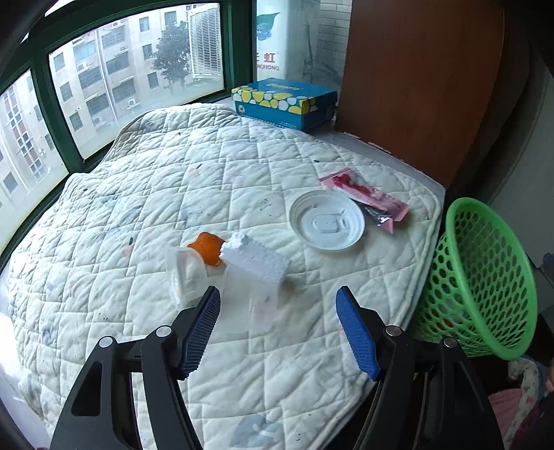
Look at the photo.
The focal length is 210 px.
the white foam block end-to-end length = 2.4 inches
closer to viewer the round white lid vs the white foam block = the white foam block
breadth of the white foam block = 1.1 inches
depth reading for the blue tissue box = 15.1 inches
lens-to-pink wrapper distance = 11.8 inches
